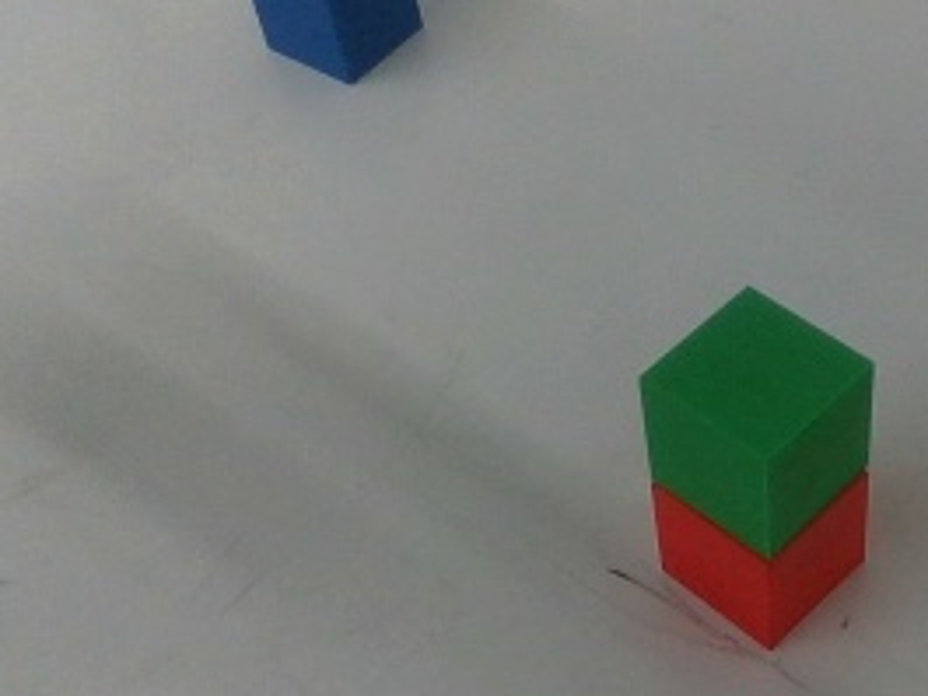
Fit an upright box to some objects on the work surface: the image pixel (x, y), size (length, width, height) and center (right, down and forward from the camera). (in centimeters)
1. red cube: [758, 596]; [6.8, 3.3, 4.9]; [9.7, 7.3, 50.2] cm

